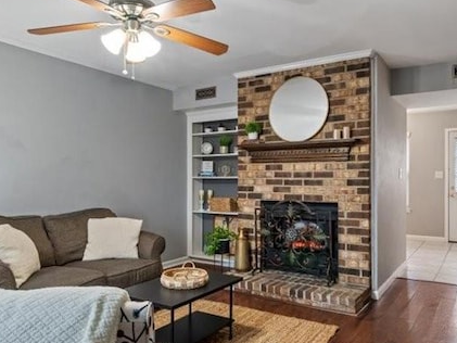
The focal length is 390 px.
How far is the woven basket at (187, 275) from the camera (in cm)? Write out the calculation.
Edge pixels: (159, 280), (208, 272)
Actual size ≈ 34.3 cm
Size in pixels = sqrt((208 - 159)^2 + (280 - 272)^2) = 50 px
Distance from the camera = focal length * actual size / size in pixels = 390 * 34.3 / 50 = 267.5 cm
